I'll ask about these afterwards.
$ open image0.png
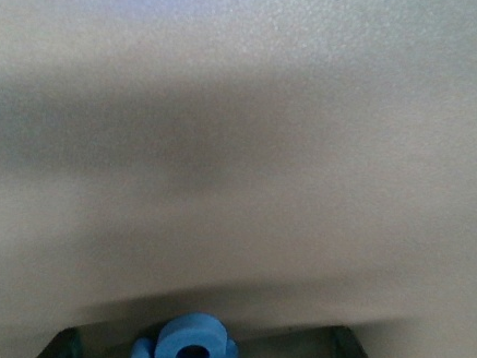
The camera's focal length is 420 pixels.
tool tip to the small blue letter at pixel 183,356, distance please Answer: 24 mm
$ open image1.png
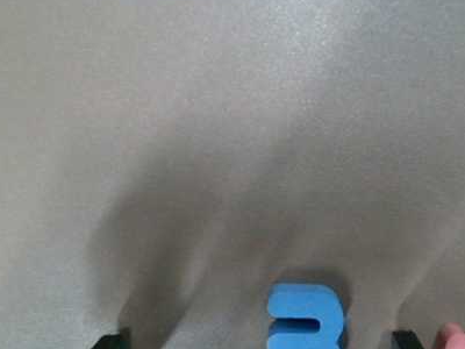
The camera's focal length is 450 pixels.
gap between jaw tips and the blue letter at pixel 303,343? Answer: 26 mm
